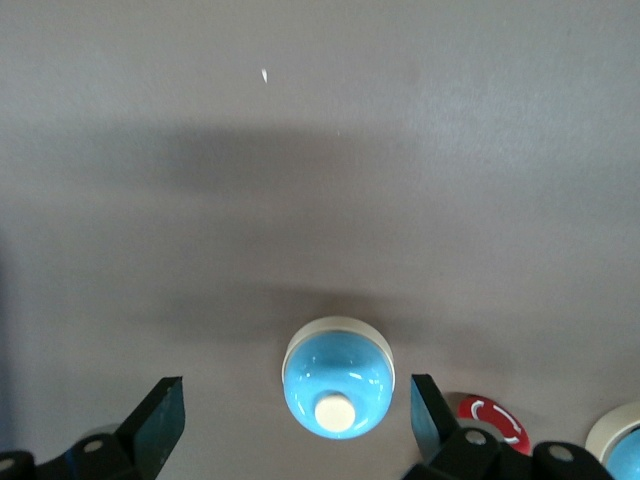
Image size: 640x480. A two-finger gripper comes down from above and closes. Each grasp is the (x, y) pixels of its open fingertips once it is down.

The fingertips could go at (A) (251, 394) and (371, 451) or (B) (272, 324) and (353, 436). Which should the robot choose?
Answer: B

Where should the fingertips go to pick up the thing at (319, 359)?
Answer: [[262, 362], [413, 376]]

